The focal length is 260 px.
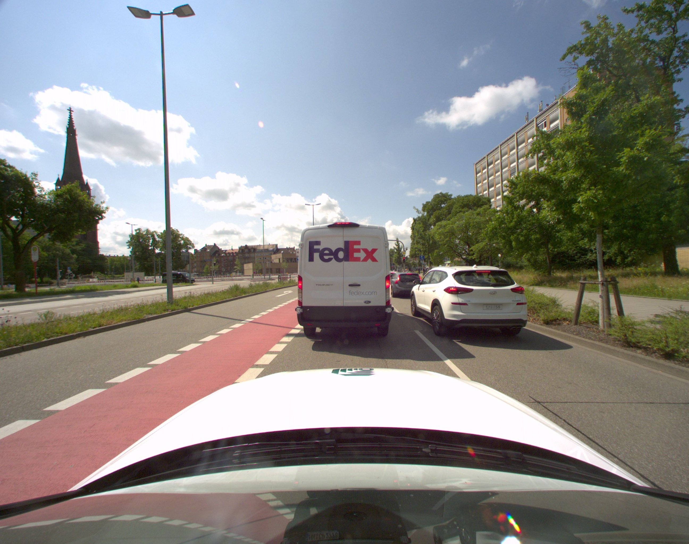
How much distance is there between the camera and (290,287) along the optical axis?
23.6m

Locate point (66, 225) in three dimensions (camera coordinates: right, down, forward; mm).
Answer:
(-24521, -3846, 22377)

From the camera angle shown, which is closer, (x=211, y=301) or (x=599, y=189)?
(x=599, y=189)

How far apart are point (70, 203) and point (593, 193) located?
115 feet

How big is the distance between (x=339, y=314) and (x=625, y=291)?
13.3m

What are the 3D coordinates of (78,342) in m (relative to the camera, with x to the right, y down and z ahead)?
(-5.99, 1.58, 5.70)

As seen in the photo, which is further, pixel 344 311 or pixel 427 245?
pixel 427 245

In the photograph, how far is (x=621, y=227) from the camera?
13514 mm

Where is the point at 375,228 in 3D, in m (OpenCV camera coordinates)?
(0.56, -0.87, 5.42)

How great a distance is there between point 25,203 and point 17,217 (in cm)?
168

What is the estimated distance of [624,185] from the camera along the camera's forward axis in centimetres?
504

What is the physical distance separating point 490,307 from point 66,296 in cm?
2686

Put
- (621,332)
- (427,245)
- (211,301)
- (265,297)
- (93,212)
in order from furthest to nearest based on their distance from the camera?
(93,212) → (427,245) → (265,297) → (211,301) → (621,332)

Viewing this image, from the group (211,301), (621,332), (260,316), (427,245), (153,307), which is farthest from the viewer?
(427,245)

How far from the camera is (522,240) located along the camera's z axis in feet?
52.3

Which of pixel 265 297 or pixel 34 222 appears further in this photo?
pixel 34 222

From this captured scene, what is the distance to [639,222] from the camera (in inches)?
503

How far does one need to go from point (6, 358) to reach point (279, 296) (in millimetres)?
11166

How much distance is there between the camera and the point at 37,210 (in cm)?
2149

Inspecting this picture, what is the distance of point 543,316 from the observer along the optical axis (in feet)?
22.0

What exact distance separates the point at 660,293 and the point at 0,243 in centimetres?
12665

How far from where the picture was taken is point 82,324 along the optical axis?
652 centimetres

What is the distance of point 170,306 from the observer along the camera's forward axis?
33.4ft
